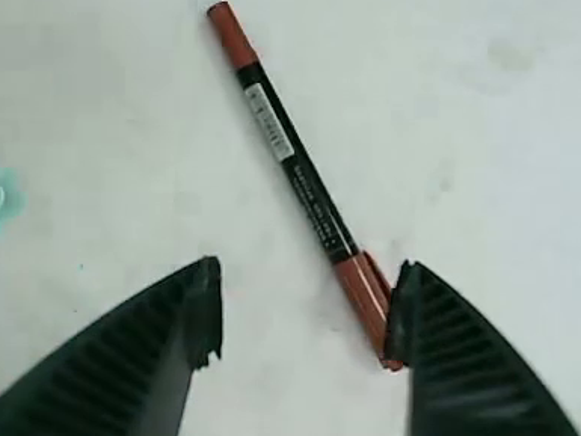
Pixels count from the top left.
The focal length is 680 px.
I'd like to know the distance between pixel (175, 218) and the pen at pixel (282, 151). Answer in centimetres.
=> That's roughly 4.6cm.
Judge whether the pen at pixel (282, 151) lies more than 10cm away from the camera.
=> yes
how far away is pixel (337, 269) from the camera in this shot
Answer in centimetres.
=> It's about 24.8cm away.
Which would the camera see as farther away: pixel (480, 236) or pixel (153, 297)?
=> Pixel (480, 236), I'd say.
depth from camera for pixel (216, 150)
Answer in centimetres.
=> Its depth is about 24.7cm.
